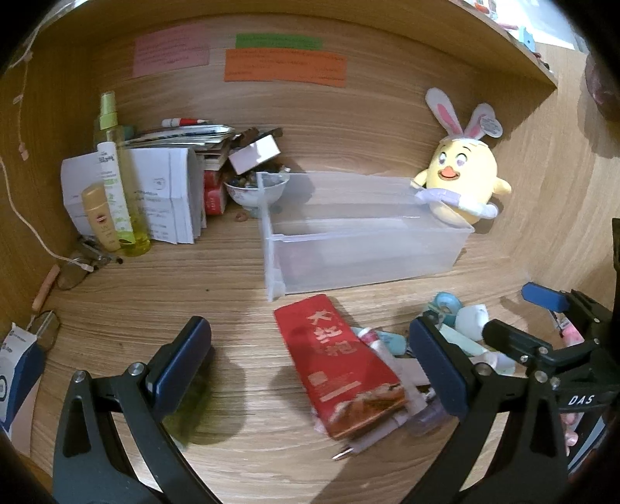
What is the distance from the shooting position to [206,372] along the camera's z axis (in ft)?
0.53

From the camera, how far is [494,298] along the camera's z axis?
255 millimetres

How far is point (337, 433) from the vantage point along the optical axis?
0.11 m

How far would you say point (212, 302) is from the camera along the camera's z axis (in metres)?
0.22

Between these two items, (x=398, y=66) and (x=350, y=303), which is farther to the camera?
(x=398, y=66)

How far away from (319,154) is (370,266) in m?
0.26

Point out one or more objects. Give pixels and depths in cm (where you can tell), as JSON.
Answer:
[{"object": "clear plastic box", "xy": [360, 240]}, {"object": "small bowl", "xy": [256, 189]}, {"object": "red packet", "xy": [341, 368], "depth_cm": 14.7}]

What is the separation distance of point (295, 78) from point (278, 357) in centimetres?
40.1

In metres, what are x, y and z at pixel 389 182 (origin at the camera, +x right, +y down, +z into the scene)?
(0.128, -0.111, 0.358)

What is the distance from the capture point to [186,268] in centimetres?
25.6

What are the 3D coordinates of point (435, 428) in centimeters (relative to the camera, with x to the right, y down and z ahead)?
(10.0, 14.2, 13.1)

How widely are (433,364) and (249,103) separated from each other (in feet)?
1.36

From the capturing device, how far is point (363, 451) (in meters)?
0.12

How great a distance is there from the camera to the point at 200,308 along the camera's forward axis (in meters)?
0.21

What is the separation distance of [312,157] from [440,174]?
0.24m

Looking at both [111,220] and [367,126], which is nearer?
[111,220]

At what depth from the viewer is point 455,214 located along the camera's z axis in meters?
0.28
